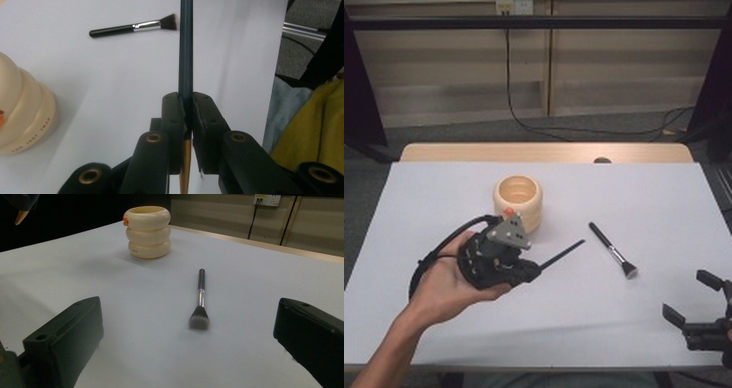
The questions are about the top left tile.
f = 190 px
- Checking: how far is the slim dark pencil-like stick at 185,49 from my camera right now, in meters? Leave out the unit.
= 0.101
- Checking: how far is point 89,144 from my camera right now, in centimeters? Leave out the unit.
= 24.1
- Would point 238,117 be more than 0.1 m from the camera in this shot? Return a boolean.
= true
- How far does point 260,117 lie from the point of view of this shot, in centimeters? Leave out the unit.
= 25.8
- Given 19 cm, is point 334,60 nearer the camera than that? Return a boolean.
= false
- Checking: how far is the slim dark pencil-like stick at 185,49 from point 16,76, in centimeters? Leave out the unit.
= 18.7
